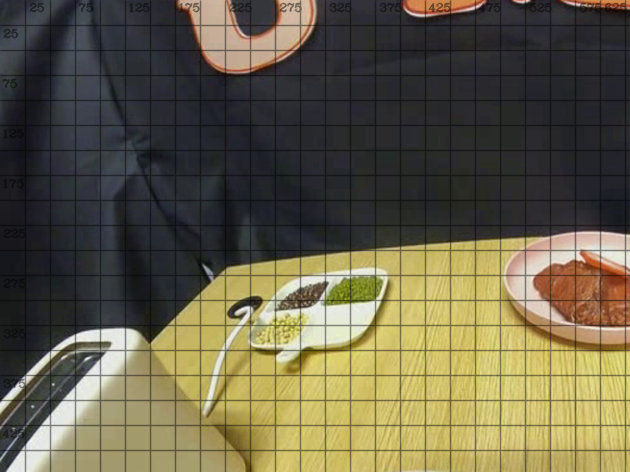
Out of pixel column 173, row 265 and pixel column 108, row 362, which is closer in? pixel column 108, row 362
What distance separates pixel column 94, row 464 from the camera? 17.9 cm
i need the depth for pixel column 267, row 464 30.0 cm
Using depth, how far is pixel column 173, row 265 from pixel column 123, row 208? 20.0 cm
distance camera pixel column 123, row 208 91.8 cm
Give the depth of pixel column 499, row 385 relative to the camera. 30.4 cm
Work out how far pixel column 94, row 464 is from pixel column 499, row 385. 30.7 cm
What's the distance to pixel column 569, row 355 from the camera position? 30.8 cm
